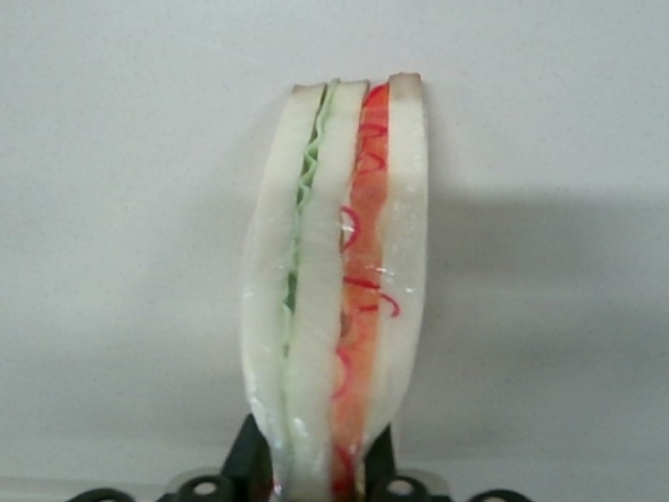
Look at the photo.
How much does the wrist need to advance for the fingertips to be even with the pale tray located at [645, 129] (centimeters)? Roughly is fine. 5 cm or so.
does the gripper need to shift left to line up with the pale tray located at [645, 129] Nope
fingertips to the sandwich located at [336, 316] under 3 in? Yep
